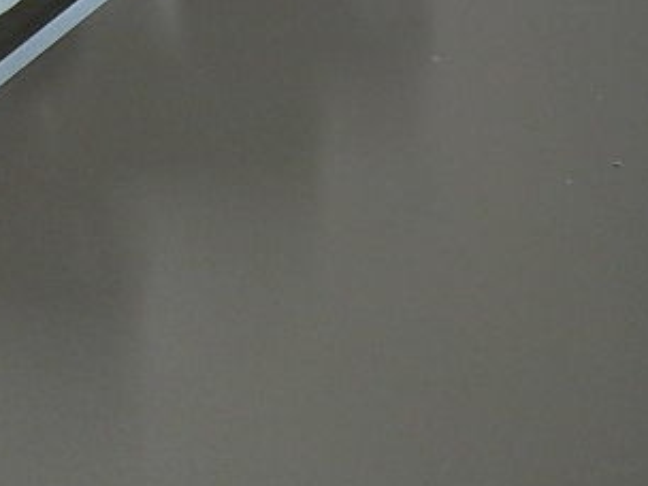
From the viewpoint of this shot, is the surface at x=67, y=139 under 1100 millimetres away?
yes
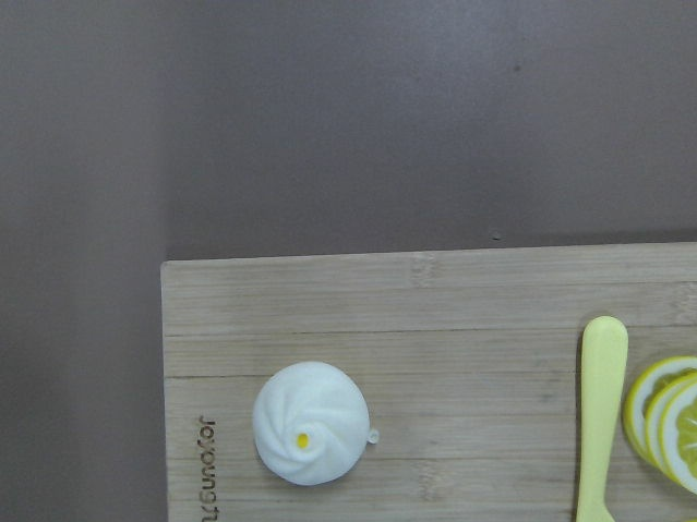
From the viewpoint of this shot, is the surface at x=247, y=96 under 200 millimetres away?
no
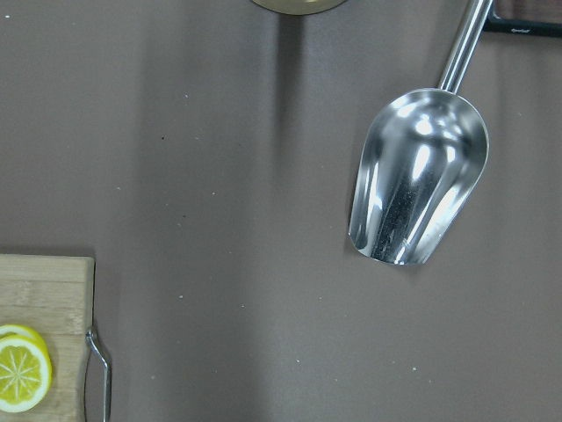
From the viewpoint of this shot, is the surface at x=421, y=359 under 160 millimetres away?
no
